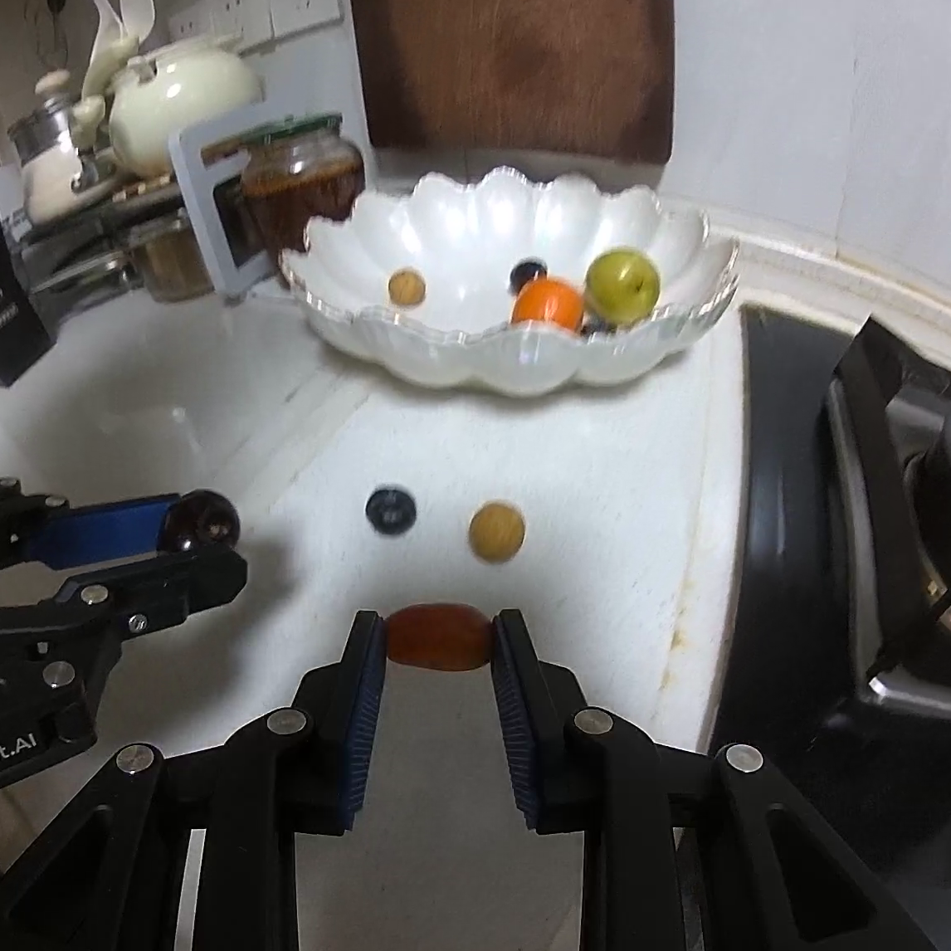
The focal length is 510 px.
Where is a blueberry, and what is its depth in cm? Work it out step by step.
Location: (390, 509)
Opposite edges: (365, 511), (416, 511)
Span in pixels = 416 − 365 = 51 px
Physical span ≈ 2.2 cm
Depth = focal length × physical span ÷ span in pixels = 510 × 2.2 ÷ 51 = 22.0 cm
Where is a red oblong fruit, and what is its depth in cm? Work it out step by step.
Location: (446, 636)
Opposite edges: (439, 603), (439, 670)
Span in pixels = 670 − 603 = 67 px
Physical span ≈ 1.7 cm
Depth = focal length × physical span ÷ span in pixels = 510 × 1.7 ÷ 67 = 12.9 cm
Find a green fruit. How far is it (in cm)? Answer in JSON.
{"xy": [621, 281], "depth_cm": 27.4}
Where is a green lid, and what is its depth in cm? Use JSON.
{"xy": [265, 135], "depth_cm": 30.3}
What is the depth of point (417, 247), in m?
0.379
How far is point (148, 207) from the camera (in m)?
0.365
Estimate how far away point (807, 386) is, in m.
0.254
